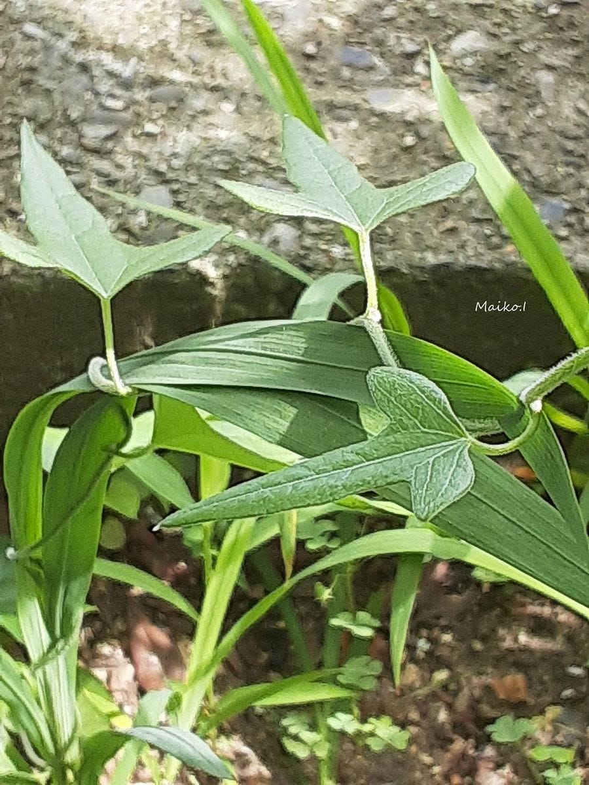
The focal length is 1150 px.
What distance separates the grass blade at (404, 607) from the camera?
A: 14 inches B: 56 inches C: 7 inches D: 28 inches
A

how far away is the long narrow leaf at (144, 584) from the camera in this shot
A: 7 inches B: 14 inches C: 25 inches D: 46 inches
B

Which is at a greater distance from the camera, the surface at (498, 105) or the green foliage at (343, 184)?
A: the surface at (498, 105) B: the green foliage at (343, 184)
A

